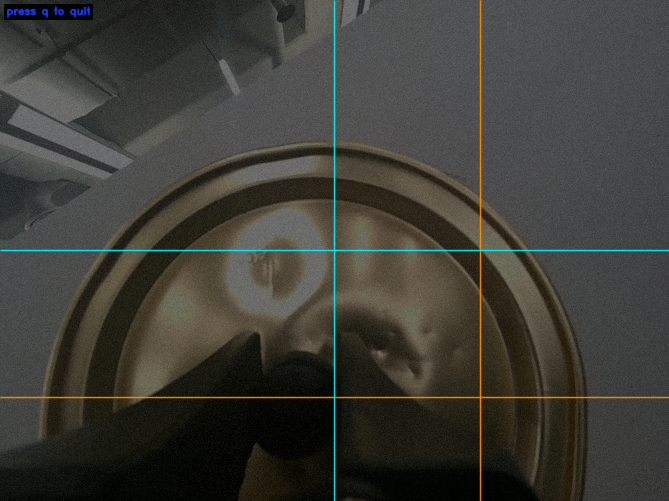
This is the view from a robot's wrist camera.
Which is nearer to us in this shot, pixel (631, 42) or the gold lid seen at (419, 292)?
the gold lid seen at (419, 292)
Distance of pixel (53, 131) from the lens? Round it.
72 cm
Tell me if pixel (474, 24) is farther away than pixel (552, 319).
yes
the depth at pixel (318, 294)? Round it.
14 cm
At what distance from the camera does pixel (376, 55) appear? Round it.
27 cm
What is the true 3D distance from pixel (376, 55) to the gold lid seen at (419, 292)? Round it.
20 cm
